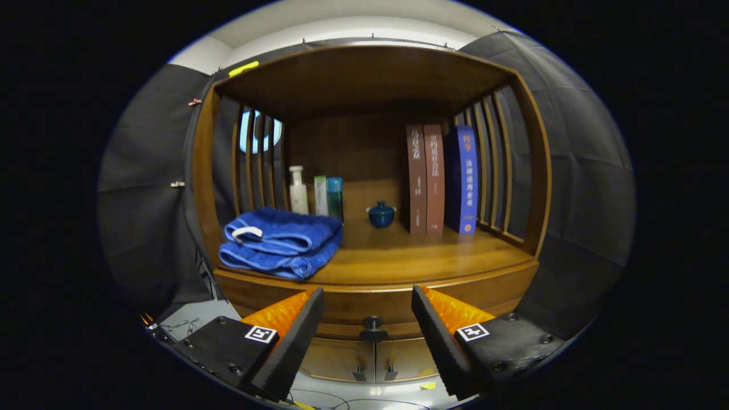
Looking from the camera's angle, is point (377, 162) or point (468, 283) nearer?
point (468, 283)

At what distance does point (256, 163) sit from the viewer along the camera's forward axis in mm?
380

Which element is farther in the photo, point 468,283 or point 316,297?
point 468,283

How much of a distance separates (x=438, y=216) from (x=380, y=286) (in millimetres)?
239

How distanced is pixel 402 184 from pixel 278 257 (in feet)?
1.35

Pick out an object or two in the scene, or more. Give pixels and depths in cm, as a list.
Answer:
- blue lidded cup (381, 215): 43.0 cm
- small dark knob (373, 324): 19.8 cm
- closed drawer (342, 310): 20.8 cm
- folded blue towel (282, 242): 24.6 cm
- white bottle (298, 191): 43.1 cm

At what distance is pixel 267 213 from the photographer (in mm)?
324

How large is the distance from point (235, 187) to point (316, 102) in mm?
298

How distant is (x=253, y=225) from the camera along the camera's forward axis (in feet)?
0.88

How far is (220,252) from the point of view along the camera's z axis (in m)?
0.22

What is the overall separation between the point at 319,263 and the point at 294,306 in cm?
14.2

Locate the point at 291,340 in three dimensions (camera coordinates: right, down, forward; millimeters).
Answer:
(-38, 73, 65)

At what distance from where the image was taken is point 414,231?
1.297ft

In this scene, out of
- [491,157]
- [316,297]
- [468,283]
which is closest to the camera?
[316,297]

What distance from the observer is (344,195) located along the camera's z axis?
550 millimetres

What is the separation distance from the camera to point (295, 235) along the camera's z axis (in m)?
0.25

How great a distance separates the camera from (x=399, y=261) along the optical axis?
27.3 centimetres

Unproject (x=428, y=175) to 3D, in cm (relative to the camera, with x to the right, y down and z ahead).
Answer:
(12.3, -9.0, 36.6)
